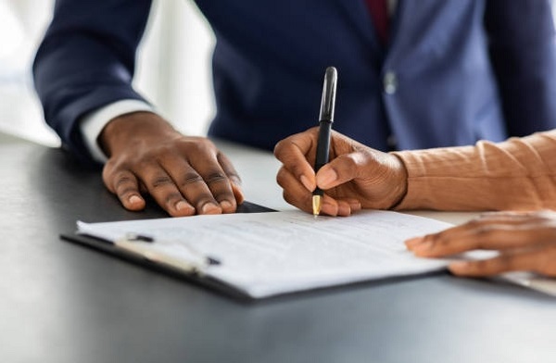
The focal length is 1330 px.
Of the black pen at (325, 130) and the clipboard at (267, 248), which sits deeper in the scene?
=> The more distant is the black pen.
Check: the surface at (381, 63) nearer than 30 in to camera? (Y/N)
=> N
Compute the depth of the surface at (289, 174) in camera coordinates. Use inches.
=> That's 48.5 in.
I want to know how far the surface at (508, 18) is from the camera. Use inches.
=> Roughly 67.4 in.
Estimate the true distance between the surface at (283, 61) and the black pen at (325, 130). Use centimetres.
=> Straight line: 39.8 cm.
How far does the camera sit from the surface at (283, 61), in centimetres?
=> 160.5 cm, roughly.
